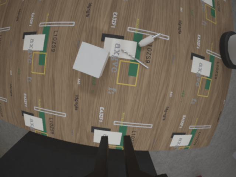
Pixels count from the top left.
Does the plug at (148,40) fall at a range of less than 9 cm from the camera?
No.
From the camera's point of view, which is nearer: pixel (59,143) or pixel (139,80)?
pixel (139,80)
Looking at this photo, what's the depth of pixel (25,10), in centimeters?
16.6
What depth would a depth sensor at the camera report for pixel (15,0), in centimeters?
15.6
